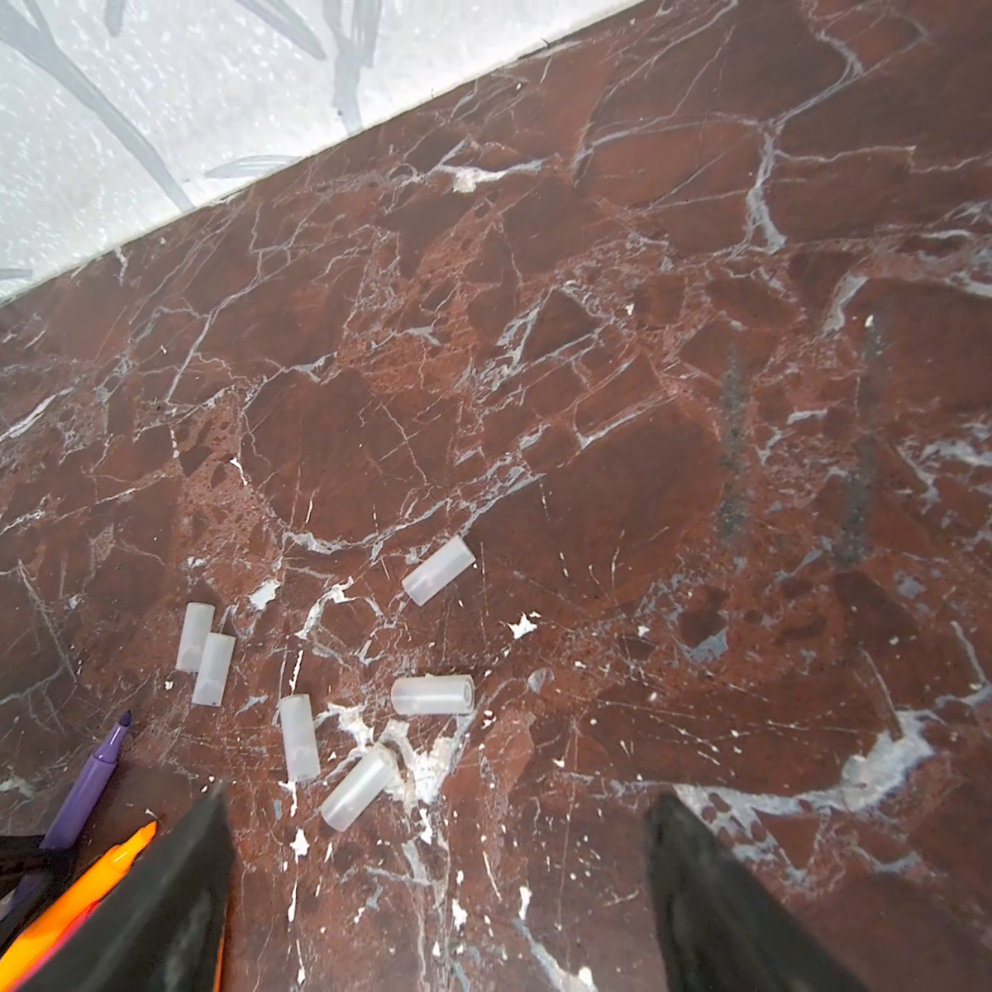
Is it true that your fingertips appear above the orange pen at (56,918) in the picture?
Yes
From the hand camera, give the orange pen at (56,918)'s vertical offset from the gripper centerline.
0.223 m down
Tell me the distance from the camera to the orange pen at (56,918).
0.289 m
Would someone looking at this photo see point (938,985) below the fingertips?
Yes
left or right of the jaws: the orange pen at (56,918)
Left
